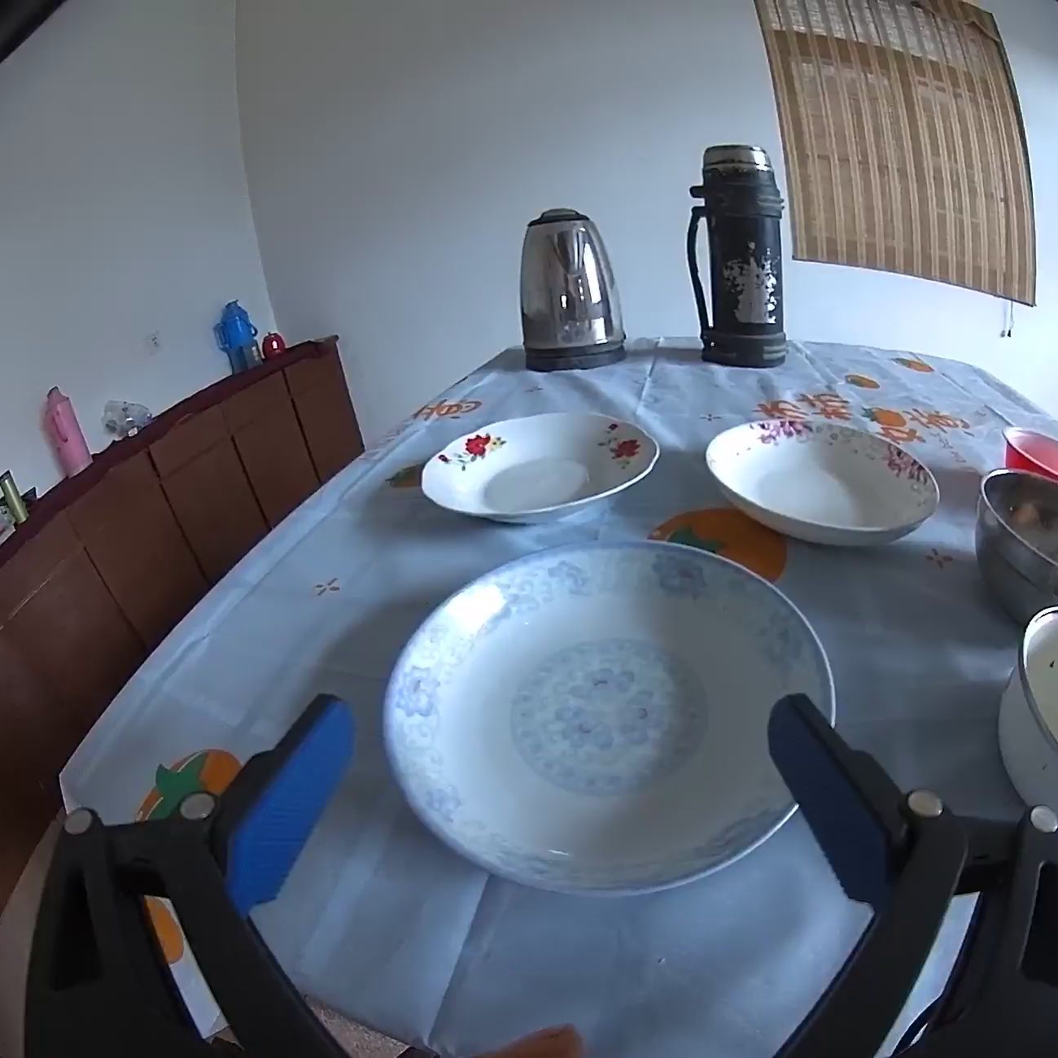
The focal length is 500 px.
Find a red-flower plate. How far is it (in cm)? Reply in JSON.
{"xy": [541, 465], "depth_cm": 41.3}
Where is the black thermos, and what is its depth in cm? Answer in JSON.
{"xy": [741, 255], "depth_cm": 55.2}
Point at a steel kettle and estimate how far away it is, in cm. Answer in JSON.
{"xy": [571, 289], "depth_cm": 64.7}
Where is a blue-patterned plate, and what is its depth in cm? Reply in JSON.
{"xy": [605, 717], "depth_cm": 20.3}
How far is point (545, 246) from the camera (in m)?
0.614
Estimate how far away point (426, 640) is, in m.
0.217
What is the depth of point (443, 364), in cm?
217.5
